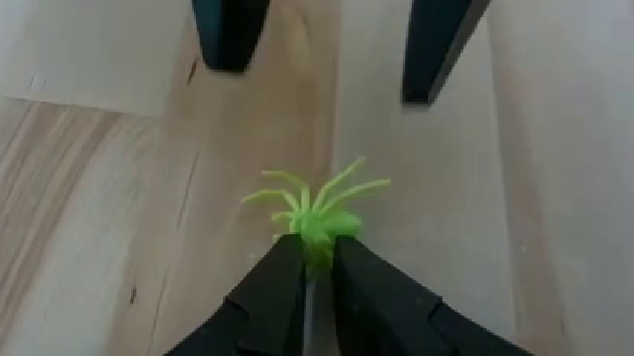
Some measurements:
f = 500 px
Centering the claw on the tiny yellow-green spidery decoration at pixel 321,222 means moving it 1 mm right and 7 mm up.
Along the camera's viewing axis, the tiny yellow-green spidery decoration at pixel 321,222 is 112 mm out.
